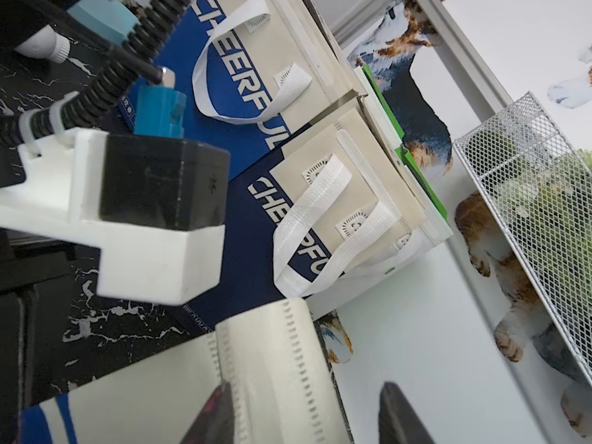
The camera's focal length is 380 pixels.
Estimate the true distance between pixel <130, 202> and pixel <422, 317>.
About 0.559 m.

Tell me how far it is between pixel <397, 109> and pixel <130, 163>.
About 0.654 m.

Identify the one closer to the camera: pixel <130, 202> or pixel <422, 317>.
Pixel <130, 202>.

